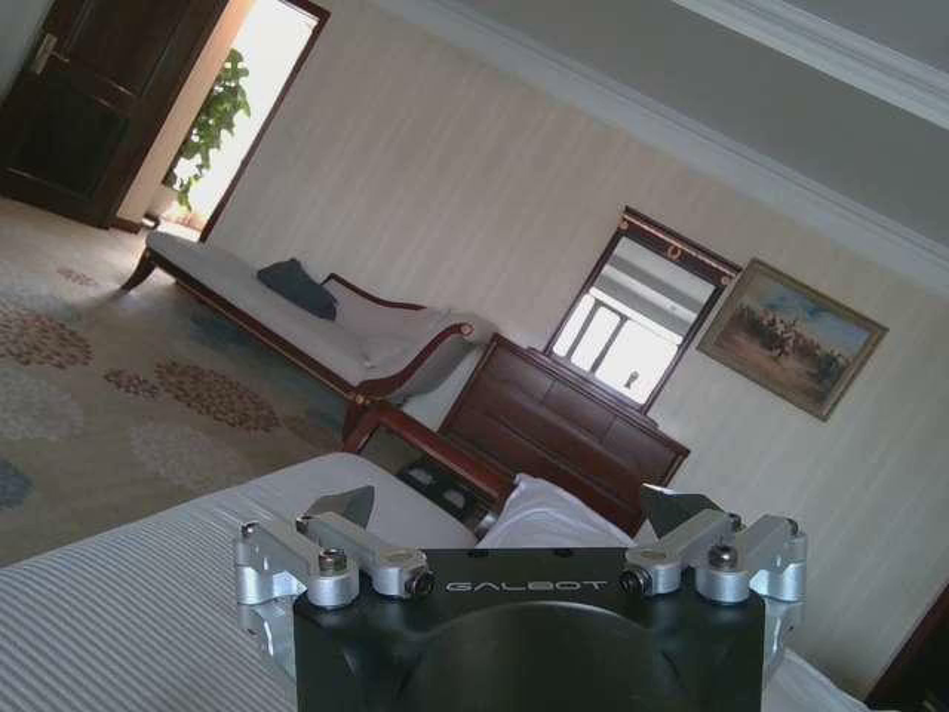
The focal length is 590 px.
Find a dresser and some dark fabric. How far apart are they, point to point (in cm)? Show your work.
Dresser: pixel (525, 416), depth ≈ 301.3 cm
Dark fabric: pixel (285, 278), depth ≈ 338.6 cm
Offset across the image ≈ 155.7 cm
Depth offset = 338.6 - 301.3 = 37.3 cm
Straight-line distance = sqrt(offset across the image^2 + depth offset^2) = sqrt(155.7^2 + 37.3^2) = 160.1 cm
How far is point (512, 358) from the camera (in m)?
3.036
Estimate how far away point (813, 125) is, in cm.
268.8
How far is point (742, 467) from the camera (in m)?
3.258
